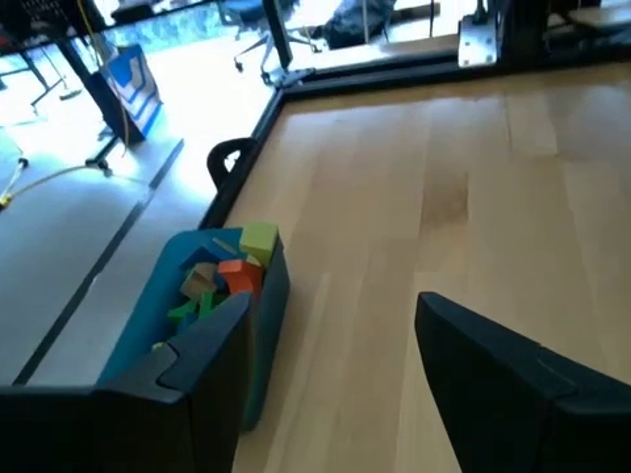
For this image, determine the depth of point (107, 63). Answer in cm. -> 259 centimeters.
Point (314, 359) is how far from the camera? Answer in cm. -> 38 centimeters.
I'd like to know which is nearer the camera: point (367, 184) or point (540, 287). -> Point (540, 287).
Does the camera see point (371, 405) at a greater distance than point (132, 209)? -> Nope.
Quick one: depth of point (45, 180)? Answer in cm. -> 276 centimeters.
For the log: distance between point (371, 405) and point (367, 184)? Answer in cm. -> 28 centimeters.
